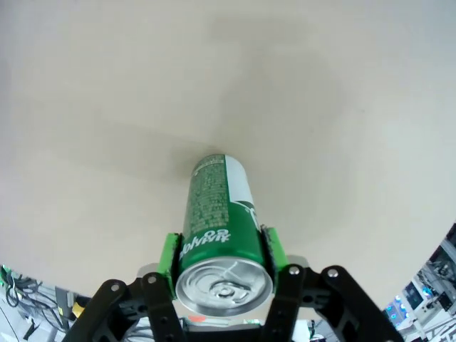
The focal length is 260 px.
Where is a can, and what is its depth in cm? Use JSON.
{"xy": [224, 281], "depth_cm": 11.6}
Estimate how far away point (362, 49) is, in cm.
20.4
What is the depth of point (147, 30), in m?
0.189
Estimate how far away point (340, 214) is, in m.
0.298
